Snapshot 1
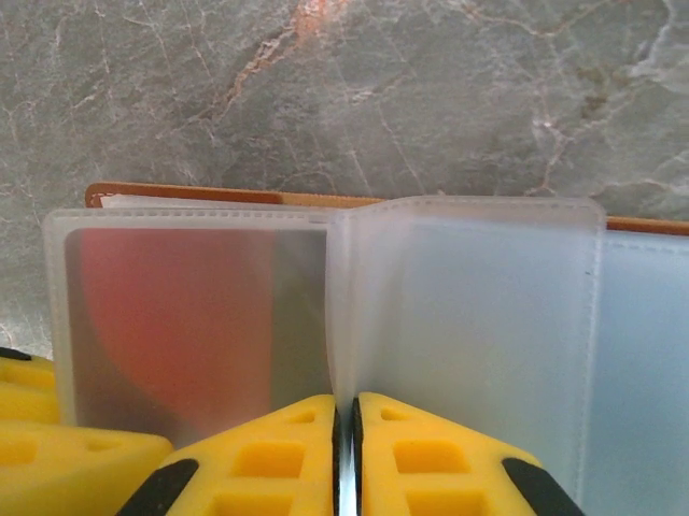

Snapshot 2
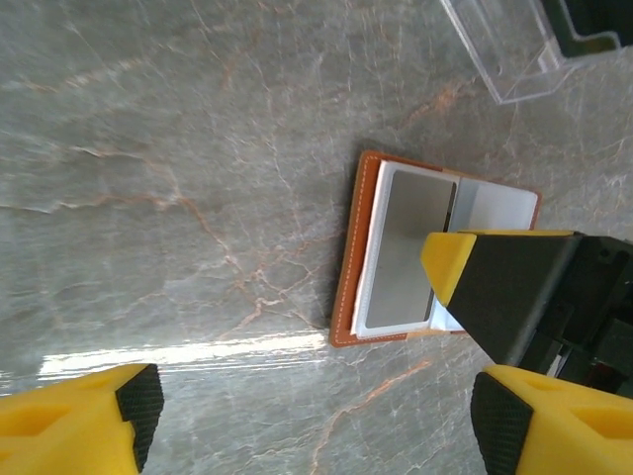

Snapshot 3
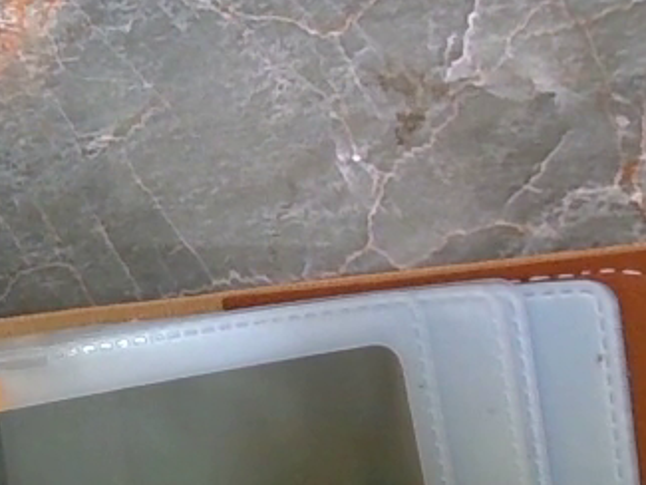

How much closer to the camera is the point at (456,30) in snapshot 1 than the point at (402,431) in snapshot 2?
18.6cm
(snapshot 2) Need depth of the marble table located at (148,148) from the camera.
roughly 15.6cm
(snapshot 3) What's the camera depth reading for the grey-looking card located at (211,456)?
roughly 9.5cm
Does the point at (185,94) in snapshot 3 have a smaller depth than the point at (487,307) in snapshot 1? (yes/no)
no
